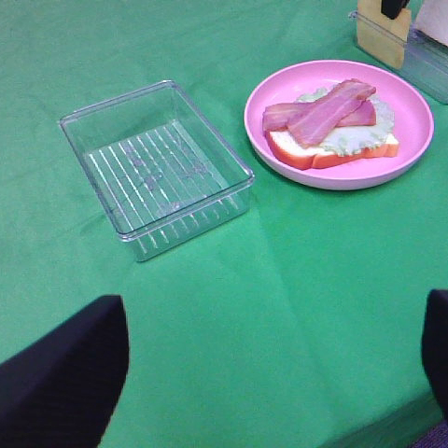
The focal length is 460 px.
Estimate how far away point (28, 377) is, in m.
0.079
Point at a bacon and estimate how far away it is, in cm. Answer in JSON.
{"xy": [309, 126], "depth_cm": 50.5}
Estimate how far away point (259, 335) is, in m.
0.380
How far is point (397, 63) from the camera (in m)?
0.614
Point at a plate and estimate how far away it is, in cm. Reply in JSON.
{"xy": [297, 79], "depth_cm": 58.0}
